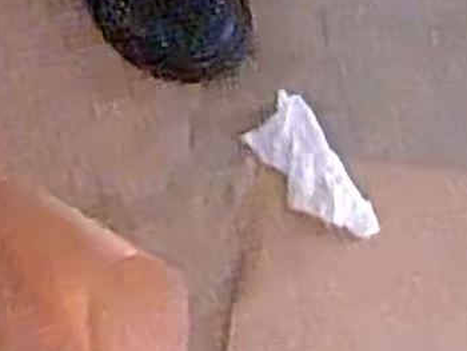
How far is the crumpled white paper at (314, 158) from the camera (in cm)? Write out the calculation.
Edges: (277, 96), (375, 236)
True span ≈ 10.1 cm
Apparent span = √((375 − 277)² + (236 − 96)²) = 171 px
Focal length ≈ 1070 px
Depth = focal length × true span / apparent span = 1070 × 10.1 / 171 = 63.2 cm
